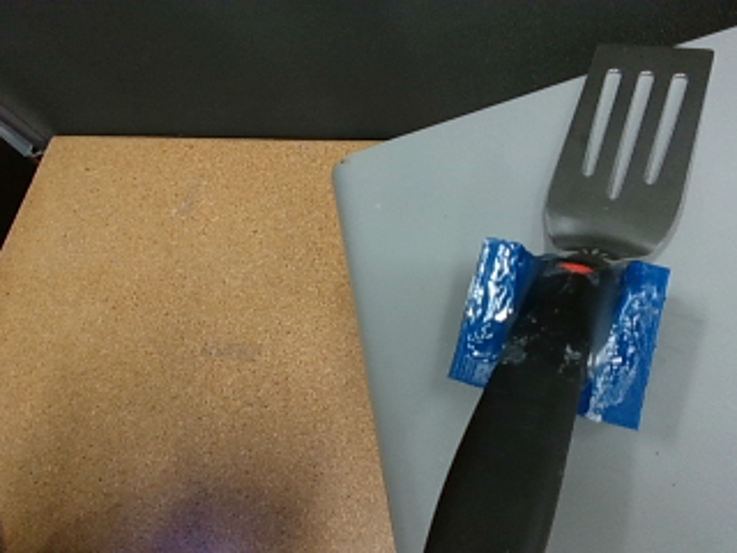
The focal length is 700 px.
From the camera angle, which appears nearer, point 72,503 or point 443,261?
point 443,261

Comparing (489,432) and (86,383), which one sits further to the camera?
(86,383)

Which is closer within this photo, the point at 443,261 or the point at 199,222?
the point at 443,261

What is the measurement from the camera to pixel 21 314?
0.604m

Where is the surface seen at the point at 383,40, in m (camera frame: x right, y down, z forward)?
(0.002, -0.164, 0.495)

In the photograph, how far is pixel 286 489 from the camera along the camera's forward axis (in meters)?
0.487

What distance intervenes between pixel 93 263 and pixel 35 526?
213mm

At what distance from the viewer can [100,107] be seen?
0.633 metres

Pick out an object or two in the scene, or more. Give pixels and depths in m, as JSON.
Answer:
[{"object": "spatula", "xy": [629, 144], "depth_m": 0.242}]

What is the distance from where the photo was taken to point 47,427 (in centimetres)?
55.6

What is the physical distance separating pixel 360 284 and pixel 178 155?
0.429 m

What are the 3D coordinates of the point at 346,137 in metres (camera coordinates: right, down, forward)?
(-0.029, -0.120, 0.609)

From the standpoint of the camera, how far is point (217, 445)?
513 millimetres

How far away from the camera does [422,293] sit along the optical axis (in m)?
0.245

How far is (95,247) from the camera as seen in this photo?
61.3 cm

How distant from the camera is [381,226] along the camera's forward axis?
260mm

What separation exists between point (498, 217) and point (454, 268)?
0.024 m

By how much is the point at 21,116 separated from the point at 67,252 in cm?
15.3
